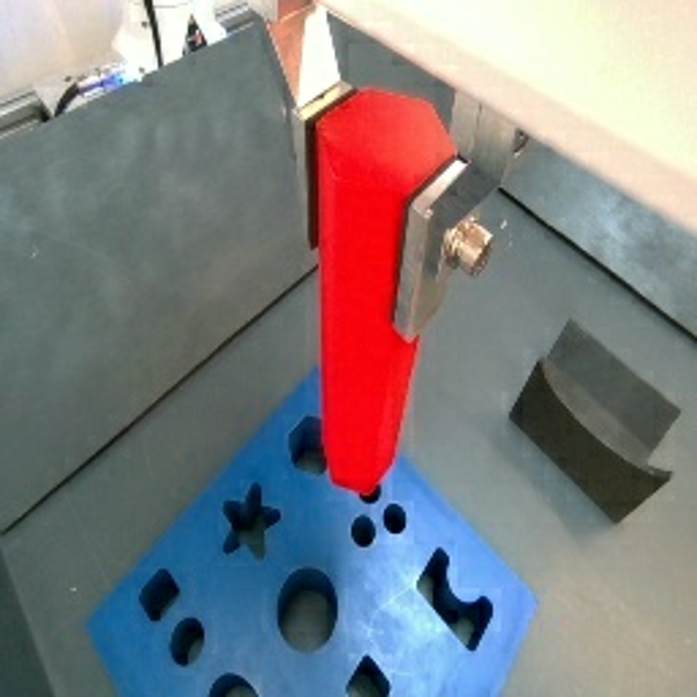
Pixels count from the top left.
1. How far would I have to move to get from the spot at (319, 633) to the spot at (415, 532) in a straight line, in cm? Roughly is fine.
10
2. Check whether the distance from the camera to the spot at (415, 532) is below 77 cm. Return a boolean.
True
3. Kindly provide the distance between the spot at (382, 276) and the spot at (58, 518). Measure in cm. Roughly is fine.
37
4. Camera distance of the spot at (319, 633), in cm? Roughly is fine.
33
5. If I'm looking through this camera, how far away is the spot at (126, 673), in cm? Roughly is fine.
28
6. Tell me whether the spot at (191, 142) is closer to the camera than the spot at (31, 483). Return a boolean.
False
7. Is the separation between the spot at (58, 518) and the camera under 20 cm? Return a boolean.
False
